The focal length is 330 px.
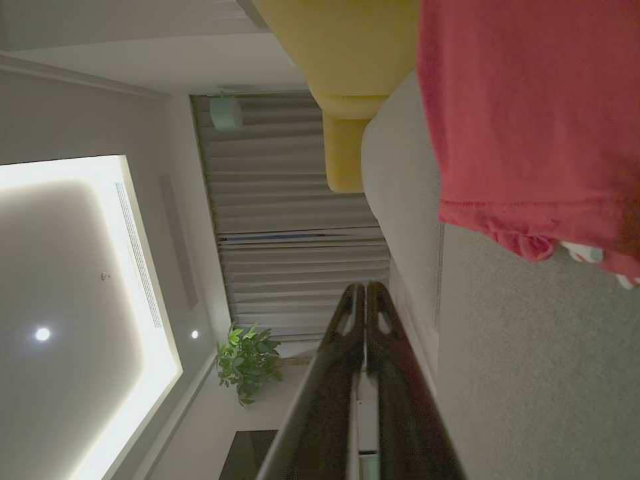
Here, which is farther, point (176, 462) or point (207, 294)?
point (207, 294)

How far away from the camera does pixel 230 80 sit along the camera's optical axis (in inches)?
113.00

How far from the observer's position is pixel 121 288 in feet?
9.15

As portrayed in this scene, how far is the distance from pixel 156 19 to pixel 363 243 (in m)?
2.75

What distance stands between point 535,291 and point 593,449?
8.4 cm

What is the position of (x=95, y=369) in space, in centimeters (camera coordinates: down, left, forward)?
(92.5, 159.6, 244.6)

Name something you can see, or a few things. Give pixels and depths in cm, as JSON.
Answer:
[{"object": "potted plant", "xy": [247, 364], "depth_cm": 342.0}]

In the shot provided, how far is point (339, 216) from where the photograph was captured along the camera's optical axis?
12.513 feet

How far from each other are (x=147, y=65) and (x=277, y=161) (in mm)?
1613

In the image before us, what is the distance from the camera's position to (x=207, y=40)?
5.727 feet

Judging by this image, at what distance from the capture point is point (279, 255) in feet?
13.14

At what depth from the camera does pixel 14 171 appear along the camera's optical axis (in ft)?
6.63

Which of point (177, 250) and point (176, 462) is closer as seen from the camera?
point (176, 462)

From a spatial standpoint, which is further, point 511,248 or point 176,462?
point 176,462

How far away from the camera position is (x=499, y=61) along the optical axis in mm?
138

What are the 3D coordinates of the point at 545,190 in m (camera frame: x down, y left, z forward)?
(-0.022, -0.096, 0.130)

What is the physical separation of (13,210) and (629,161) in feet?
8.55

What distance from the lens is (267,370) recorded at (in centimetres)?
351.5
